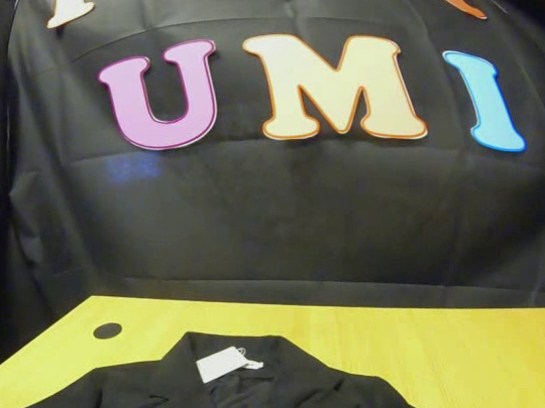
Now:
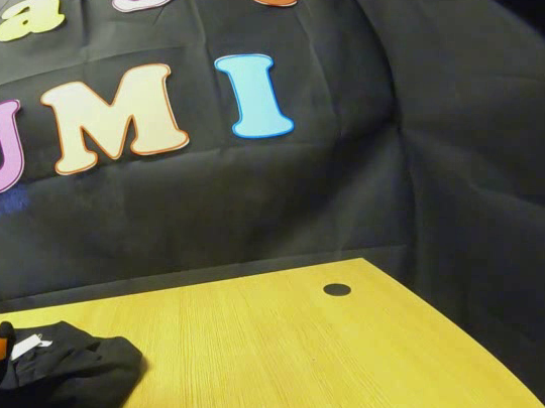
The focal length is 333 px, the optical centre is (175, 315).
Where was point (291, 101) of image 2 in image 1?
[519, 117]
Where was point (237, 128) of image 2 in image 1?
[475, 132]
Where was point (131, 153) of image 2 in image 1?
[361, 131]
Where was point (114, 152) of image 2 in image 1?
[341, 125]
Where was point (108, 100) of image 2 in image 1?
[332, 63]
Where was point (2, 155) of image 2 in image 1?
[186, 103]
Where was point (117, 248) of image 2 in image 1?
[324, 242]
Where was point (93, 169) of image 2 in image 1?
[311, 140]
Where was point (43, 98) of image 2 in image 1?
[246, 44]
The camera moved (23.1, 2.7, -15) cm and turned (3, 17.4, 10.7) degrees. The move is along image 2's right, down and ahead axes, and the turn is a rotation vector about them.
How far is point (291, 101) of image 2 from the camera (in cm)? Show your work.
In image 1: (519, 117)
Lens distortion: too large to triangulate
Estimated depth ≈ 65.6 cm
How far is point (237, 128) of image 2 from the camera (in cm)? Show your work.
In image 1: (475, 132)
Lens distortion: too large to triangulate
Estimated depth ≈ 70.3 cm
